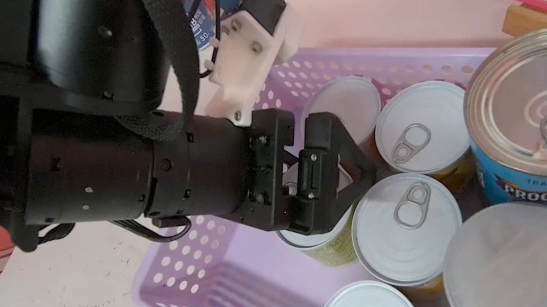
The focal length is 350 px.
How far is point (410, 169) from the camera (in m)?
0.27
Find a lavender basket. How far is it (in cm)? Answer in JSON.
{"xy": [209, 284], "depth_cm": 37.1}
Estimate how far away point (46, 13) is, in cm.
12.7
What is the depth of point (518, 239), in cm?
19.0
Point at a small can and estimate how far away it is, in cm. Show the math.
Location: (406, 223)
Endpoints: (390, 283), (420, 174)
Size in pixels = √((420 − 390)² + (283 − 174)²) = 113 px
Physical size ≈ 7.6 cm
Depth = focal length × physical size / size in pixels = 350 × 7.6 / 113 = 23.5 cm
